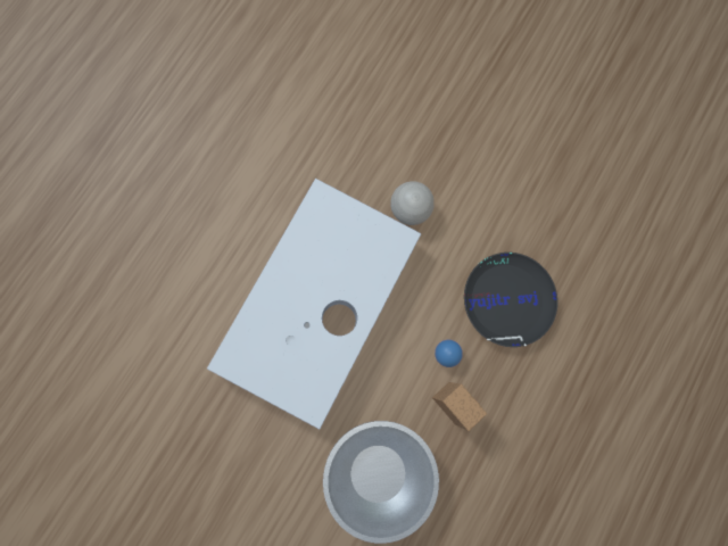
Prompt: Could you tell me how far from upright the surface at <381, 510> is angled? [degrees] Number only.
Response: 58

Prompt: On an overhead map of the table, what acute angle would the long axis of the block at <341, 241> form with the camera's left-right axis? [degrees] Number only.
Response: 62

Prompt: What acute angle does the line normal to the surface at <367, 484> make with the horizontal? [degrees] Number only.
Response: 90

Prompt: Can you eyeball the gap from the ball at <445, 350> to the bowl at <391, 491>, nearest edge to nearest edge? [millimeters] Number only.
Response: 67

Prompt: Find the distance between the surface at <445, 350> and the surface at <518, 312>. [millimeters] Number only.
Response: 90

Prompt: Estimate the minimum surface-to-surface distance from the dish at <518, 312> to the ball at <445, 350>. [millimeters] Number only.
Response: 22

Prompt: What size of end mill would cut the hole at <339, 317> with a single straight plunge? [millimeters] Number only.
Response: 33

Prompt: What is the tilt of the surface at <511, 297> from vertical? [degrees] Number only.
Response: 90

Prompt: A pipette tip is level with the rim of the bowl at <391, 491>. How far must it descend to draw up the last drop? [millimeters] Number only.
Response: 32

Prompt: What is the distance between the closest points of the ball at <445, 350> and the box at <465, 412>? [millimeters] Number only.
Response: 14

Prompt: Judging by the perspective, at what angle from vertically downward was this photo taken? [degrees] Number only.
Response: 10

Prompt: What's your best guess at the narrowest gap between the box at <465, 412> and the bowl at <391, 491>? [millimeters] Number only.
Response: 34

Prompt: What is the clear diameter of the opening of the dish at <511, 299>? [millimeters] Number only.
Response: 91

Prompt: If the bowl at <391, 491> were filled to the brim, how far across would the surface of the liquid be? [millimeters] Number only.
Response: 93

